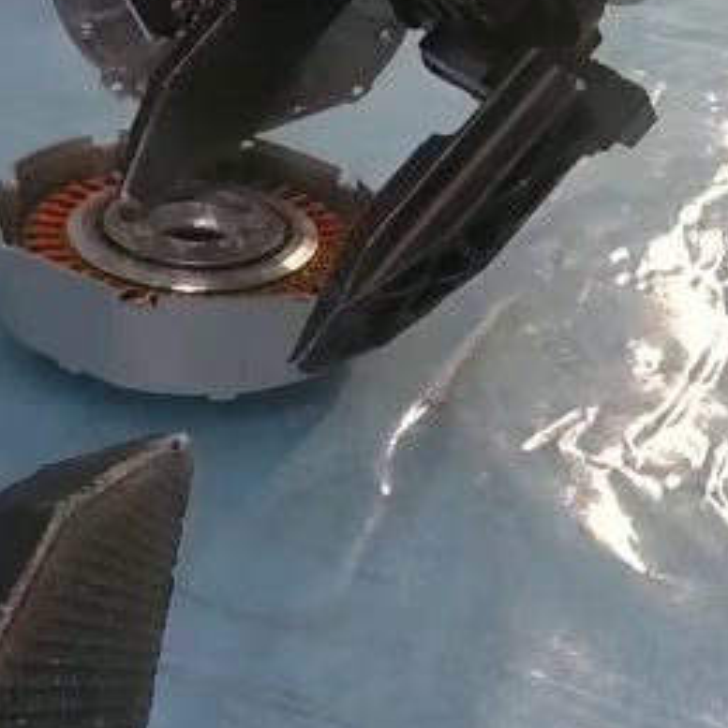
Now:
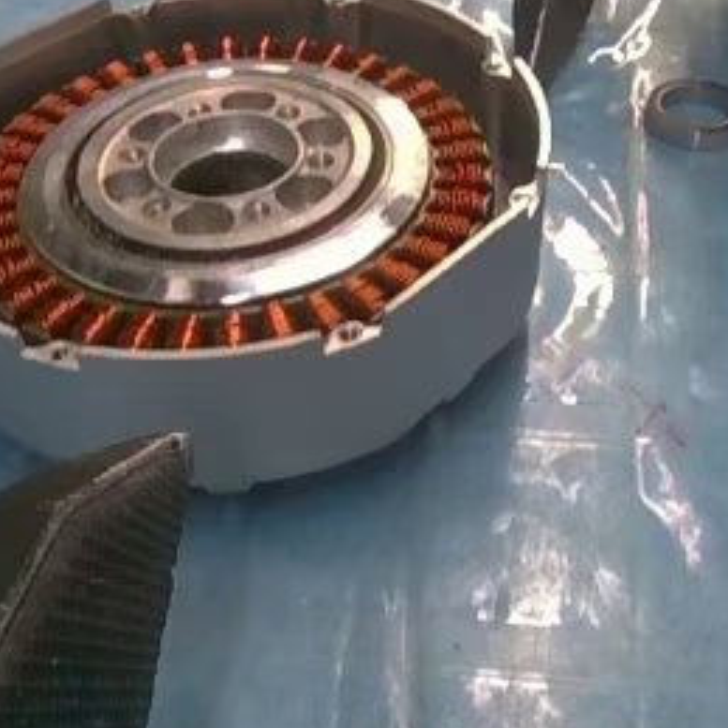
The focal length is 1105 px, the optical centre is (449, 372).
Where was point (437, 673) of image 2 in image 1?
out of view
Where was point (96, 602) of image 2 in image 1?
on the gripper
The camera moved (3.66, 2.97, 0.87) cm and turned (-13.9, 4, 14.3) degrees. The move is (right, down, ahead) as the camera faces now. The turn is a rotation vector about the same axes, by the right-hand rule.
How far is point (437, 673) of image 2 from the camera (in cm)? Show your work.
Match in image 1: out of view, so can't triangulate
Depth by eye: about 12.9 cm
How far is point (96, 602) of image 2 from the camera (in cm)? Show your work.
Match in image 1: it moves with the camera, so can't triangulate
Depth by eye: about 7.8 cm
